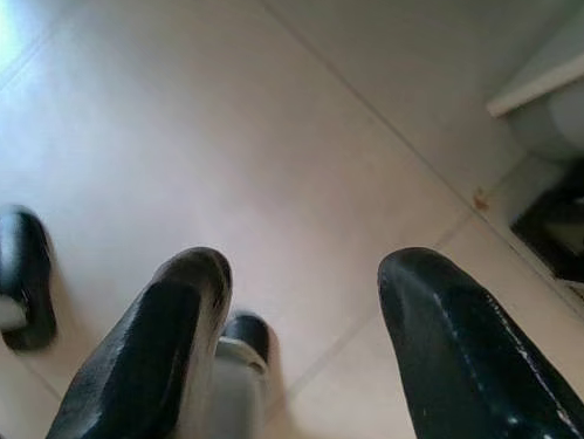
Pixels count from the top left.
**Give me the range from the camera to the spot at pixel (493,331). I need it in centimetres. Just the number.**
6.8

**how about the spot at pixel (345,379), is it farther than 30 cm from the camera**
yep

**The spot at pixel (565,314) — depth (centimetres)? Just the number.**
68.8

**What distance separates the spot at pixel (115,110) from the camera (centimetres)? Just the number.**
63.1

**What's the depth of the spot at pixel (60,345) in this frame (centimetres)? Just the number.**
63.4

**What's the camera depth reading for the spot at pixel (365,107) (centimetres)? Just the number.**
65.6

**In this picture, how far from the camera is the spot at pixel (288,238) (centimetres)? Just the number.**
65.0

